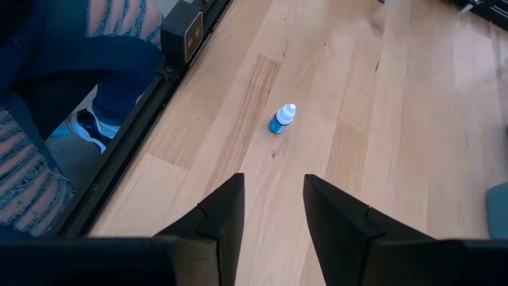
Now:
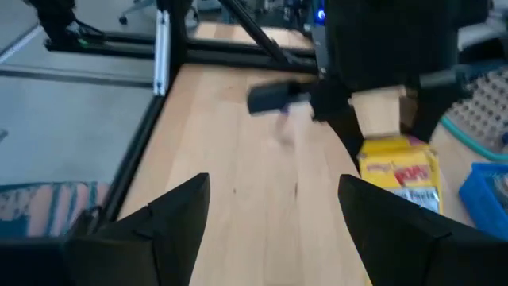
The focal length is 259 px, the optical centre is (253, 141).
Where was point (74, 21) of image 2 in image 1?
out of view
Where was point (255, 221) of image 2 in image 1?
[339, 75]
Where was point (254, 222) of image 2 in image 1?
[337, 76]
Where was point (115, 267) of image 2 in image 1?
on the gripper
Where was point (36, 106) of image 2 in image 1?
out of view
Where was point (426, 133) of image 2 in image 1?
moved
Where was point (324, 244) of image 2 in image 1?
[390, 114]
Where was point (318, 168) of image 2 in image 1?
[399, 59]
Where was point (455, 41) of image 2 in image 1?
out of view
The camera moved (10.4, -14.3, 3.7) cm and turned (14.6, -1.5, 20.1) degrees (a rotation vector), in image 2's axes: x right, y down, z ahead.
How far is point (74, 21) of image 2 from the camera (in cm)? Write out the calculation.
Same point in image 1: out of view, so can't triangulate
Depth ≈ 53.3 cm
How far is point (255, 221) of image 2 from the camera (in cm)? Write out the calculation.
Same point in image 1: (339, 75)
Lens distortion: small
Corrected for the turn = (339, 75) rotated by (-14.6, 1.5, -20.1) degrees = (327, 115)
Disparity in y = 115 − 221 = -106 px
Pixels from centre = 115 − 141 = -26 px
Depth = (focal length × move down − pixels from centre × move ahead) ÷ disparity = (259 × (-14.3) − (-26) × 3.7) ÷ (-106) = (-3703.7 − (-96.2)) ÷ (-106) = -3607.5 ÷ (-106) = 34.0 cm
